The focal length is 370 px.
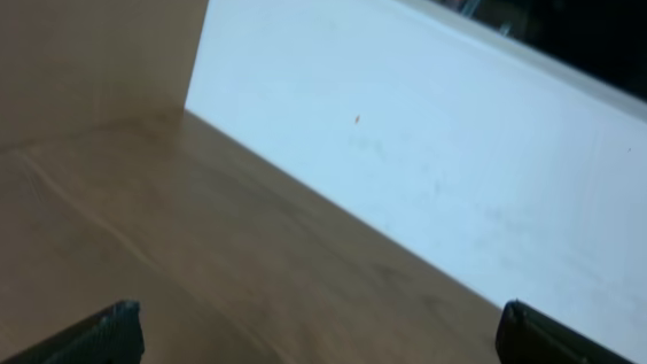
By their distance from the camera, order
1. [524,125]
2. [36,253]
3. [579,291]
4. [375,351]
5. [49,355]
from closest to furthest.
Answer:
[49,355]
[36,253]
[375,351]
[524,125]
[579,291]

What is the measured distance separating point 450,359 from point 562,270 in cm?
24.2

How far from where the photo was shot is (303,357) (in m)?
0.420

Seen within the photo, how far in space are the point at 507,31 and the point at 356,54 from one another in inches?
8.79

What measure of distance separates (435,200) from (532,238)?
15.9cm

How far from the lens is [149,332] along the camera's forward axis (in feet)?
1.223

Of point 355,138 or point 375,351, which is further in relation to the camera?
point 355,138

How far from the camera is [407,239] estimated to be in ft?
2.234

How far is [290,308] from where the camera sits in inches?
18.58

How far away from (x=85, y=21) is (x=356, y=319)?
553 millimetres

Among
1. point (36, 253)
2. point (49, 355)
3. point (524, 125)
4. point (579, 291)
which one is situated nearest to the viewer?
point (49, 355)

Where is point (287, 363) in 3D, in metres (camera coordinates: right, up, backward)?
(-0.040, -0.201, -0.407)

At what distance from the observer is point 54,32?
1.576 ft

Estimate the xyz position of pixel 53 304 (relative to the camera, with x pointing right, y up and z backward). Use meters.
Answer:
(-0.267, -0.121, -0.355)

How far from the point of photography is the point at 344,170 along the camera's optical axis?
0.688 meters

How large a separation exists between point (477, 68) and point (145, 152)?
540mm

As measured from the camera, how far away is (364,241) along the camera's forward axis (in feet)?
2.150

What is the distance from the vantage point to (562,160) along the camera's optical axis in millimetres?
540

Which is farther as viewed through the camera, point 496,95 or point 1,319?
point 496,95

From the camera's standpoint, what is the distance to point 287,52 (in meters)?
0.660

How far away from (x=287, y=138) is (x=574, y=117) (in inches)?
18.08

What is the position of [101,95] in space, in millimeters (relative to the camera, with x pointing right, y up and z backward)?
(-360, 139, -593)

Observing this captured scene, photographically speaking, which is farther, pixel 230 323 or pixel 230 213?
pixel 230 213
